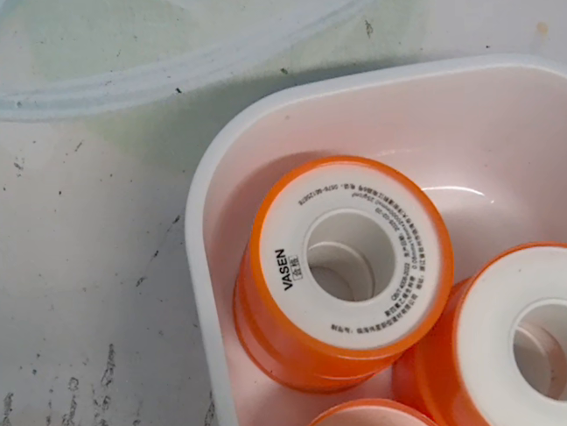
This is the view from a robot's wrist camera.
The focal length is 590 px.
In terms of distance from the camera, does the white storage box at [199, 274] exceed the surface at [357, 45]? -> No.
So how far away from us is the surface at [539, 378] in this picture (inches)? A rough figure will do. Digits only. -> 9
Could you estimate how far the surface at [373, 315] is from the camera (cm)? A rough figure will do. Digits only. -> 20
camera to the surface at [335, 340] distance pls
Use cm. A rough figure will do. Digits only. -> 19
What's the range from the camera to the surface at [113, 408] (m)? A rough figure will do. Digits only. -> 0.23
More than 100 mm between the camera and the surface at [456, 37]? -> Yes.
